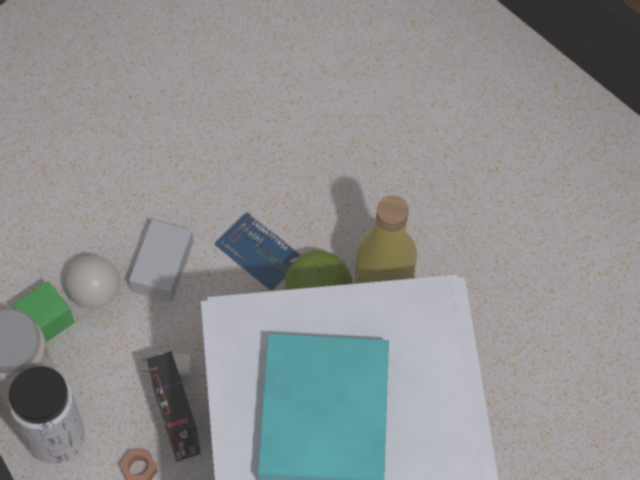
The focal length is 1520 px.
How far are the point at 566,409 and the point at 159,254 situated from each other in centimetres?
45.9

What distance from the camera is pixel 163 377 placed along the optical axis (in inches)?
59.03

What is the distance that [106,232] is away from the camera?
1663 millimetres

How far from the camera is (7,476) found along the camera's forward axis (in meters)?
1.354

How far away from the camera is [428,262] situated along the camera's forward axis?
165.4 centimetres

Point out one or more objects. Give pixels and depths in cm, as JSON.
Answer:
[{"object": "block", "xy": [46, 310], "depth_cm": 157.7}, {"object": "box", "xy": [174, 406], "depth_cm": 148.6}]

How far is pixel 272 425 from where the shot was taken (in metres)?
1.268

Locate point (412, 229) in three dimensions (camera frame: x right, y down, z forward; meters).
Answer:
(0.102, -0.012, 1.672)

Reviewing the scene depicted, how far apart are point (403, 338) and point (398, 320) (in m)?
0.018

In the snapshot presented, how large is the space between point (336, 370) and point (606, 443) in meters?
0.405

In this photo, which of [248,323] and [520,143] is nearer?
[248,323]

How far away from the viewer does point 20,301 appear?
1.581 meters

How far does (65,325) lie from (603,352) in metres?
0.571

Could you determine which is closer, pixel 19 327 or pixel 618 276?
pixel 19 327

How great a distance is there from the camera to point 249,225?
1670 mm

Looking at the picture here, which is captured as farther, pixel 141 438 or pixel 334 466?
pixel 141 438

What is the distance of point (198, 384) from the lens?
62.42 inches

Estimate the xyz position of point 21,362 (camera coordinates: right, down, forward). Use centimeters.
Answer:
(-29.0, 11.9, 147.4)
